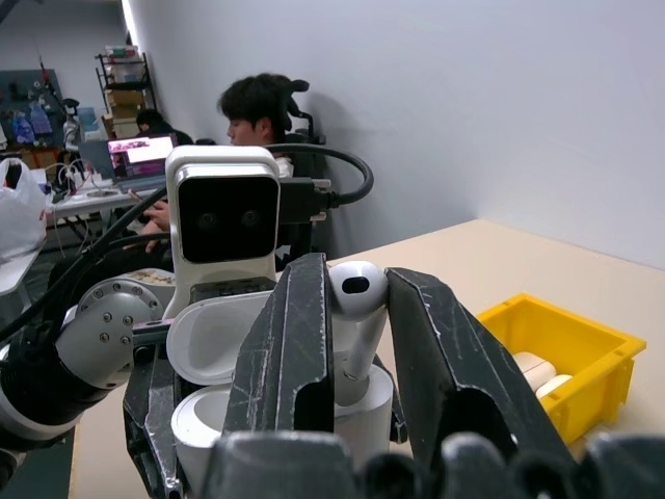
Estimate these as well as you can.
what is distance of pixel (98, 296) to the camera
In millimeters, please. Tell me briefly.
Relative to the camera, pixel (98, 296) sits at a depth of 236 millimeters.
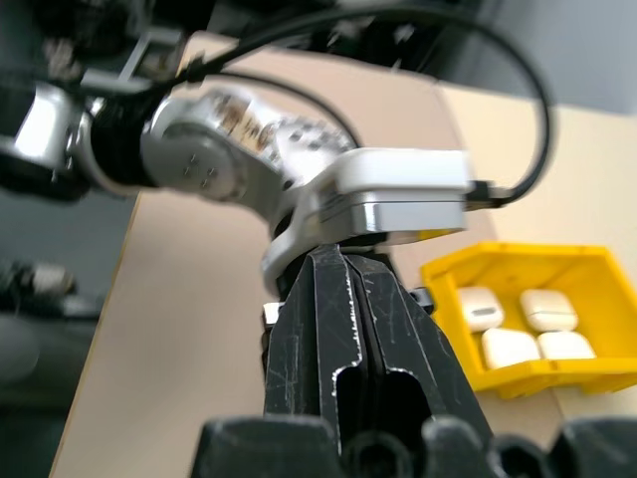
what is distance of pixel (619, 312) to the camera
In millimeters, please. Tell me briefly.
Relative to the camera, pixel (619, 312) sits at a depth of 359 millimeters.
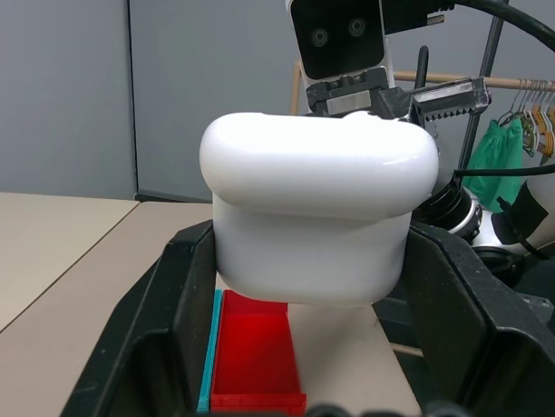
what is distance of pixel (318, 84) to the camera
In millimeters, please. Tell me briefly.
Relative to the camera, pixel (318, 84) sits at a depth of 175 millimeters.
